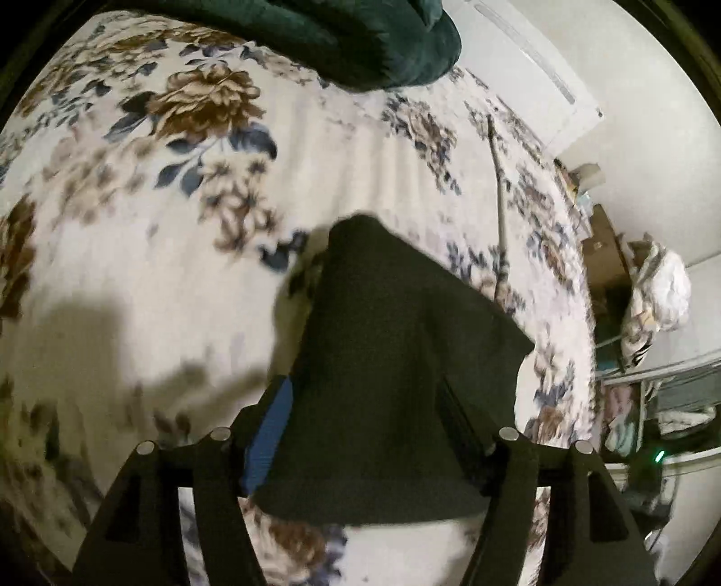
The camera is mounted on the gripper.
What's the depth to the spot at <390, 325>? Answer in cm. Roughly is fine.
Answer: 21
Tell me the distance from the viewpoint to the spot at <510, 161>. Answer in cm. Roughly is fine.
Answer: 59
What is the distance between the camera and the spot at <310, 297>? Answer in cm. Roughly is fine.
Answer: 23
Is the spot at <524, 318> less than 20 cm away from where the picture was taken? Return a boolean.
Answer: False
which of the spot at <402, 315> and the spot at <214, 422> does the camera see from farther away
Answer: spot at <402, 315>
camera to the spot at <244, 121> distance pls
Answer in cm. Roughly is fine.
Answer: 23
